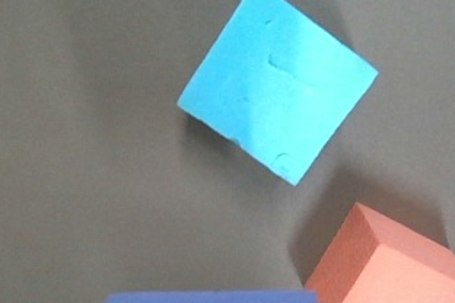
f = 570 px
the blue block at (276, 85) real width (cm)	6
